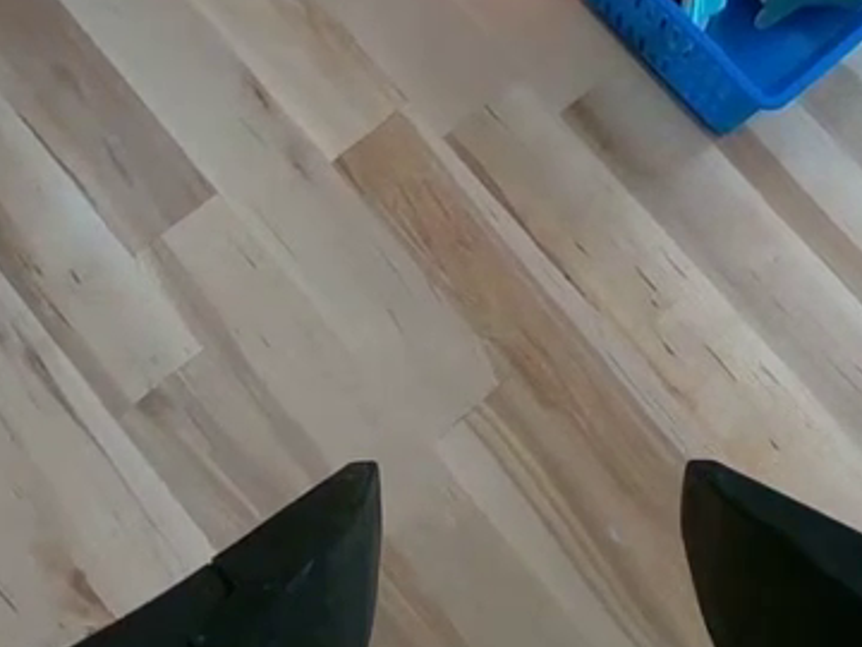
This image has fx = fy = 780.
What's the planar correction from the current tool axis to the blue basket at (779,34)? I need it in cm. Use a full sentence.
Aligning the claw with the blue basket at (779,34) in the gripper's own frame takes 12.8 cm to the right and 6.9 cm up.
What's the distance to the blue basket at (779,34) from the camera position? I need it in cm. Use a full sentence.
From the lens, the blue basket at (779,34) is about 34.6 cm away.
